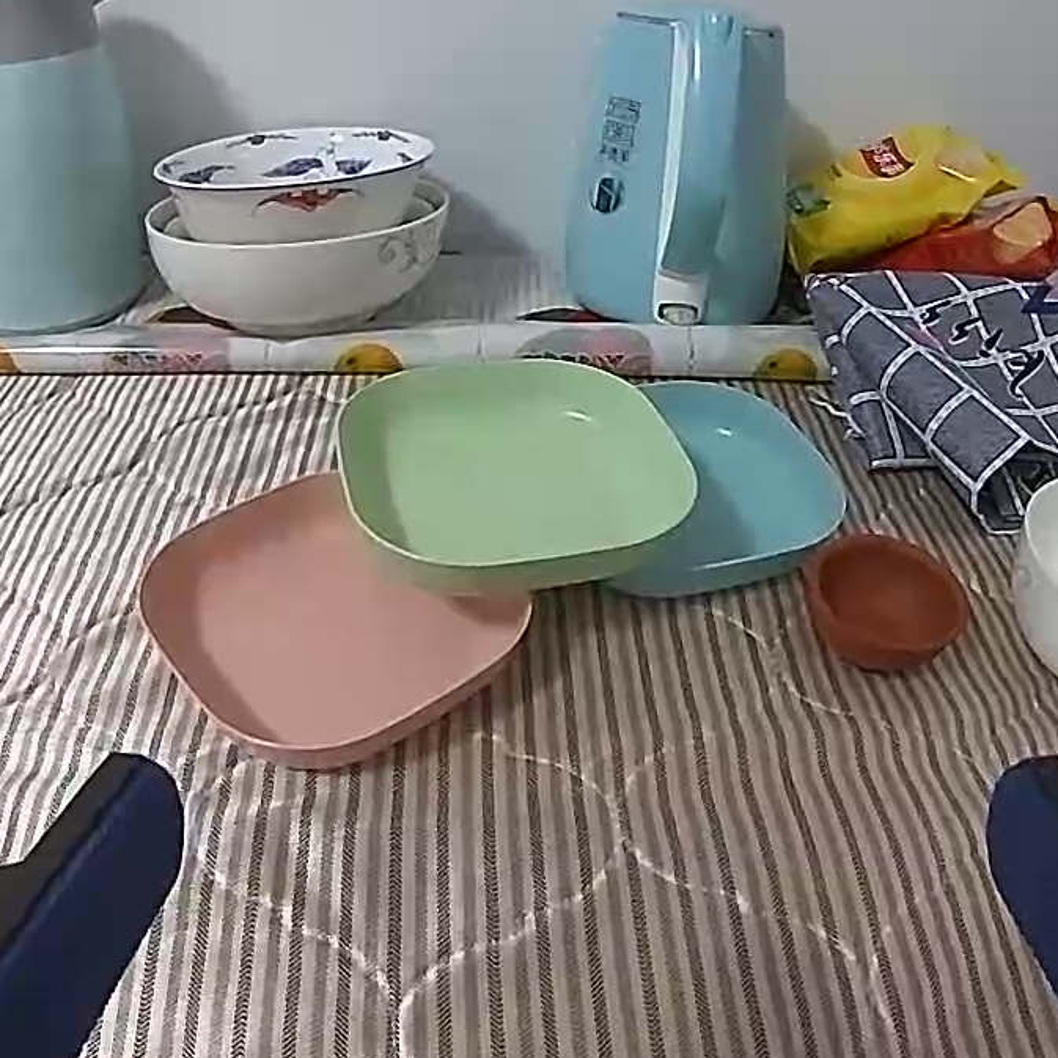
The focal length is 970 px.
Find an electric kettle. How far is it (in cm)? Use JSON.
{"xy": [684, 167], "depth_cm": 49.8}
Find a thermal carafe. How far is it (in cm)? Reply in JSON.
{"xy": [40, 151], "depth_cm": 50.8}
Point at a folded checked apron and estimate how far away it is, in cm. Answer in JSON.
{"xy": [1030, 371], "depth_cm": 54.0}
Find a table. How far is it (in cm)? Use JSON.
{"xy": [606, 1047], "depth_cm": 25.9}
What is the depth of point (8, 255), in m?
0.531
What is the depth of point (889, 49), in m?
0.665
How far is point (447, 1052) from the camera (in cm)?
25.3
